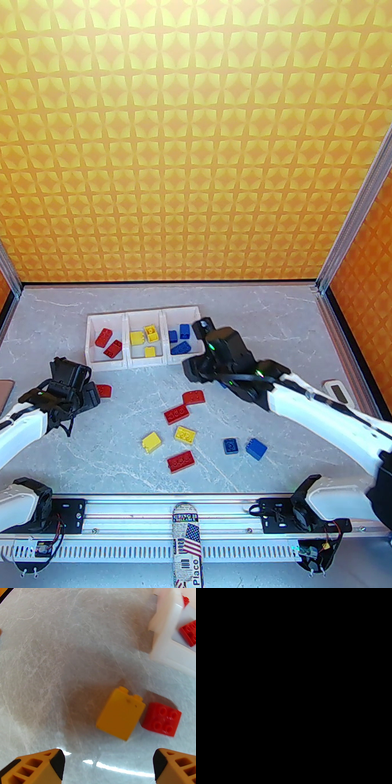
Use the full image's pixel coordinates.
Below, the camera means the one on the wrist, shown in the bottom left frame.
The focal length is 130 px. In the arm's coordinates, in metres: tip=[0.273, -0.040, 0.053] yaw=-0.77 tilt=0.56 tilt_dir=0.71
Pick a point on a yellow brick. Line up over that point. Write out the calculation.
Yellow brick: at (120, 713)
Where the gripper would land: (96, 735)
Gap right in the image ≈ 0.020 m
Gap up in the image ≈ 0.027 m
Image right, in the arm's axes = (cos(yaw), sin(yaw)) = (cos(-0.77), sin(-0.77)) = (0.718, -0.696)
Image up, in the arm's axes = (-sin(yaw), cos(yaw)) = (0.696, 0.718)
Move = gap right × image right + gap up × image up = 0.020 × (0.718, -0.696) + 0.027 × (0.696, 0.718) = (0.033, 0.005) m
Goal = tip + move = (0.273, -0.040) + (0.033, 0.005) = (0.306, -0.035) m
Length of the move = √(0.033² + 0.005²) = 0.033 m
Lined up already (within 0.02 m)? 0.033 ≥ 0.02, so no
